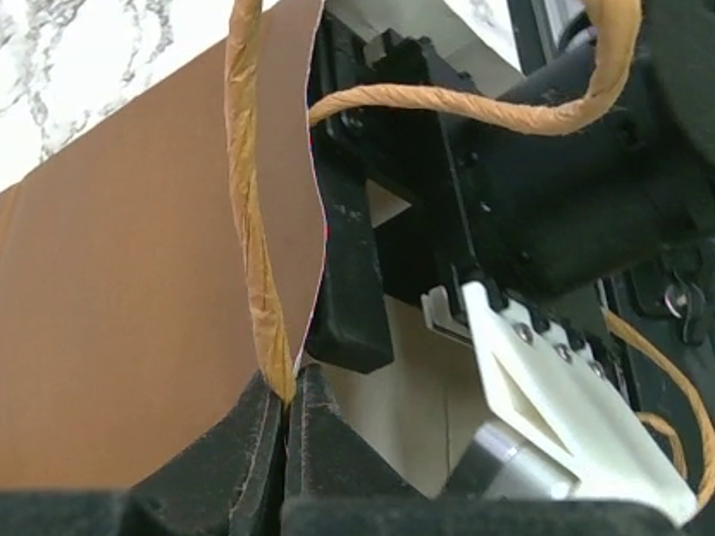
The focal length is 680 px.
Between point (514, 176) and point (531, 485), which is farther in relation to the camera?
point (514, 176)

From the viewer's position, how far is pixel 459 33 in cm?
24.3

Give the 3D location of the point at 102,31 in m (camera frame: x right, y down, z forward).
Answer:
(-0.192, -0.177, 0.502)

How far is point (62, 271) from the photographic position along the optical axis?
0.217 meters

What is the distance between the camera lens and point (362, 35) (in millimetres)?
224

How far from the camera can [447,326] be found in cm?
15.7

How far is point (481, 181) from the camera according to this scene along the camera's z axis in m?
0.175

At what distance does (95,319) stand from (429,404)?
0.170m

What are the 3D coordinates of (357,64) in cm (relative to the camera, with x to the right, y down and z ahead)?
(0.0, -5.6, 19.0)

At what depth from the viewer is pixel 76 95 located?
0.475m

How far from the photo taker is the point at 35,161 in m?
0.447

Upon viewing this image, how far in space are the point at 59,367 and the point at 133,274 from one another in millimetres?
42

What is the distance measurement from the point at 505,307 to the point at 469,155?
1.70 inches

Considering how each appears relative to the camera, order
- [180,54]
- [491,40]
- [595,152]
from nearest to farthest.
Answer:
[595,152] → [180,54] → [491,40]

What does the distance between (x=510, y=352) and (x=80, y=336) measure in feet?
0.419

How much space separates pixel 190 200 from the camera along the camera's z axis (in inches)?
7.17

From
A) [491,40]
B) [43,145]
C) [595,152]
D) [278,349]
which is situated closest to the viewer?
[278,349]

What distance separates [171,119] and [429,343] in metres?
0.169

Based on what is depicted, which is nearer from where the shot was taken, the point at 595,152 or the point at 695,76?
the point at 695,76

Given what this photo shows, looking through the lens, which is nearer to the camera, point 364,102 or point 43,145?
point 364,102

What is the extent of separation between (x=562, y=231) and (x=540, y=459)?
0.061 m

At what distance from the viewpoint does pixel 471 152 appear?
0.178 metres

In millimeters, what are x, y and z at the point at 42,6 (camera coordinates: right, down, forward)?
(-238, -198, 502)
